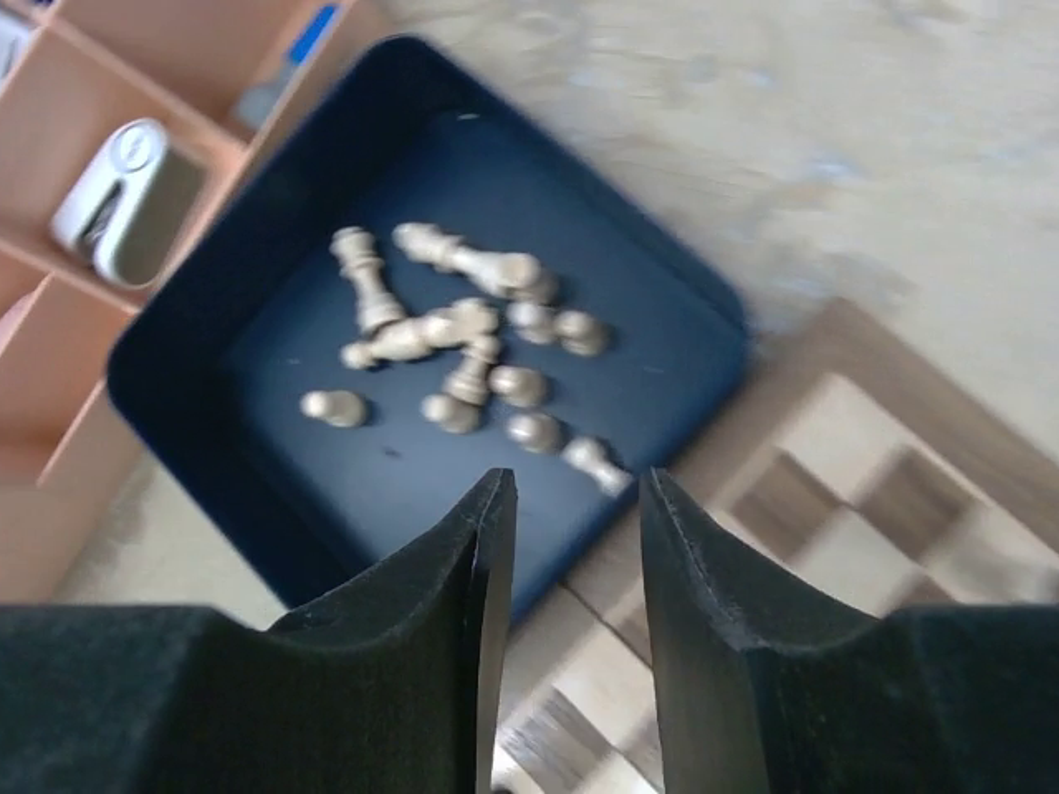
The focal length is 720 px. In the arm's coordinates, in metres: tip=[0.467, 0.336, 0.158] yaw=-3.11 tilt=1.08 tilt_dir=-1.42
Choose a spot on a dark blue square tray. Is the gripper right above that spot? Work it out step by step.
Dark blue square tray: at (258, 454)
Going straight down, the gripper lands at: (653, 505)
Gap right in the picture ≈ -0.174 m
Gap up in the picture ≈ 0.023 m
Picture right, in the arm's axes = (cos(yaw), sin(yaw)) = (cos(-3.11), sin(-3.11)) = (-1.000, -0.032)
Picture up, in the arm's axes = (-sin(yaw), cos(yaw)) = (0.032, -1.000)
Move = gap right · picture right + gap up · picture up = -0.174 · (-1.000, -0.032) + 0.023 · (0.032, -1.000) = (0.175, -0.017) m
Target = tip + move = (0.467, 0.336) + (0.175, -0.017) = (0.642, 0.319) m
Length of the move = √(0.175² + (-0.017)²) = 0.176 m
Lined up (within 0.02 m)? 0.176 ≥ 0.02, so no
